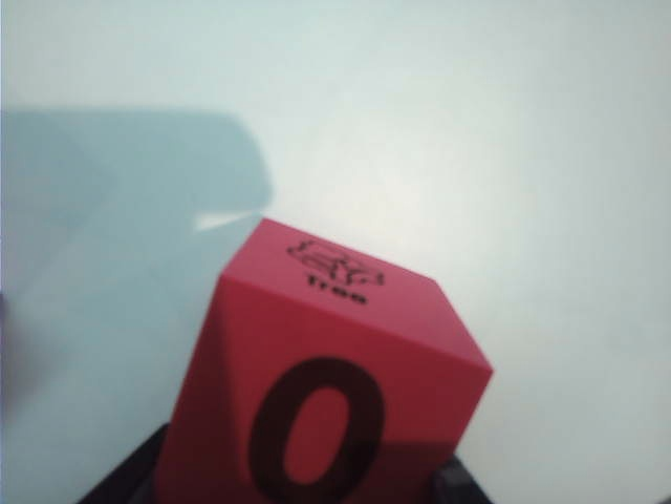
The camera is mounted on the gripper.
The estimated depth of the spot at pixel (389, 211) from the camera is 14.3 cm.
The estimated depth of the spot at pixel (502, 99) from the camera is 14.1 cm.
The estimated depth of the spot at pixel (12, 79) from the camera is 12.8 cm.
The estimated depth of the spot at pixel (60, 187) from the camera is 13.3 cm.
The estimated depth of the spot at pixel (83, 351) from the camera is 14.1 cm.
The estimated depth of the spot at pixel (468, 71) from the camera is 13.8 cm.
